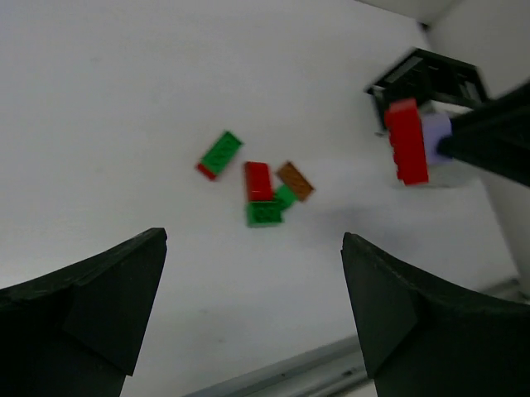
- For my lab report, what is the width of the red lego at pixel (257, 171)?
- 3.4 cm
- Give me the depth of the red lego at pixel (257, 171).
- 45.6 cm
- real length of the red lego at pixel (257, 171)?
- 5.7 cm
